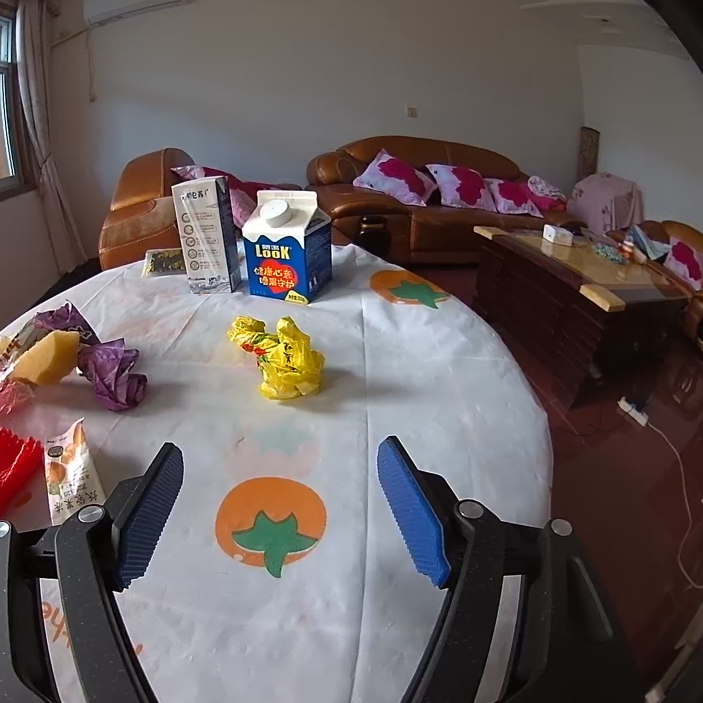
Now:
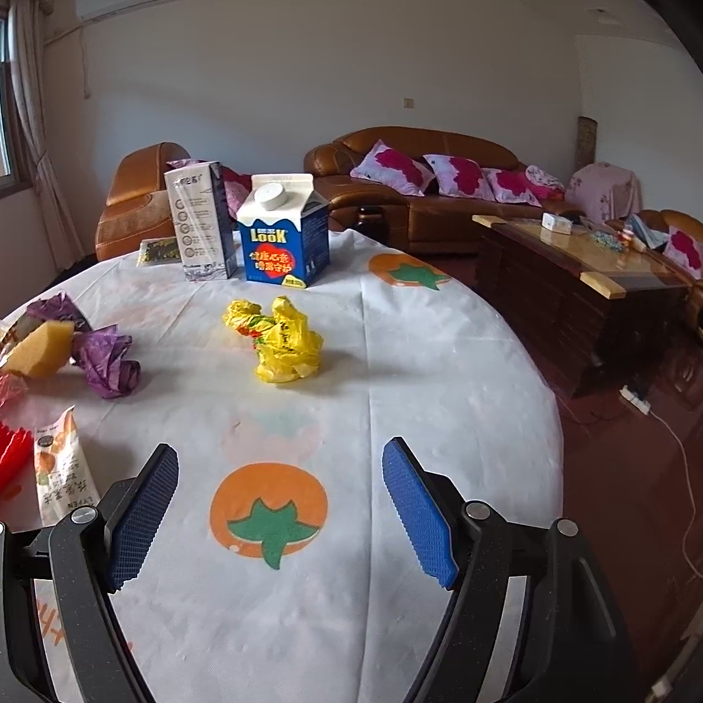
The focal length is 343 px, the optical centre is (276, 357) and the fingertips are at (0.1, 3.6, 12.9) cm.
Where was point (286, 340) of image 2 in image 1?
[289, 359]
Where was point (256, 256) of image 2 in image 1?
[260, 271]
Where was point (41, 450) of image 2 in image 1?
[51, 460]
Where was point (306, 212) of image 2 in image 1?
[309, 229]
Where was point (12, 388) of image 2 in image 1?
[19, 395]
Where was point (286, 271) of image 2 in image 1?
[289, 286]
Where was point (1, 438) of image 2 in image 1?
[11, 447]
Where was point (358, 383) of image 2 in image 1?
[357, 401]
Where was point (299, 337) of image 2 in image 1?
[302, 357]
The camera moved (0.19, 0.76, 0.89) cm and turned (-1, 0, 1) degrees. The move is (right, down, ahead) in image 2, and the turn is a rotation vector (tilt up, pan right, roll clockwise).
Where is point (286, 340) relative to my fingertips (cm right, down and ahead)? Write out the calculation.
Same point in image 1: (289, 359)
Lens distortion: small
With the camera's turn undone = (289, 359) rotated by (1, 0, -1) degrees = (289, 353)
Shift in y = 353 − 340 = 13 px
Pixels from centre = 353 − 357 = -4 px
Depth = (focal length × move down − pixels from centre × move ahead) ÷ shift = (343 × 0.76 − (-4) × 0.89) ÷ 13 = (260.68 − (-3.56)) ÷ 13 = 264.24 ÷ 13 = 20.3 cm
Right of the camera = (x − centre x) × depth ÷ focal length = (286 − 276) × 20.3 ÷ 343 = 0.6 cm
Down from the camera = (y − centre y) × depth ÷ focal length = (340 − 357) × 20.3 ÷ 343 = -1.0 cm
Offset = (right, down, depth) − fingertips = (0.6, -1.0, 20.3) − (0.1, 3.6, 12.9) = (0.5, -4.6, 7.4) cm
Between the fingers? no
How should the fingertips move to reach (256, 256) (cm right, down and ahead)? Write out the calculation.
Same point in image 1: (260, 271)
Lens distortion: small
With the camera's turn undone = (260, 271) rotated by (1, 0, -1) degrees = (258, 265)
Shift in y = 265 − 256 = 9 px, too small to triangulate
Estimated depth ≈ 34.2 cm
Right of the camera ≈ -2.0 cm
Down from the camera ≈ -10.4 cm
Offset = (right, down, depth) − fingertips = (-2.0, -10.4, 34.2) − (0.1, 3.6, 12.9) = (-2.1, -14.0, 21.3) cm
Between the fingers? no
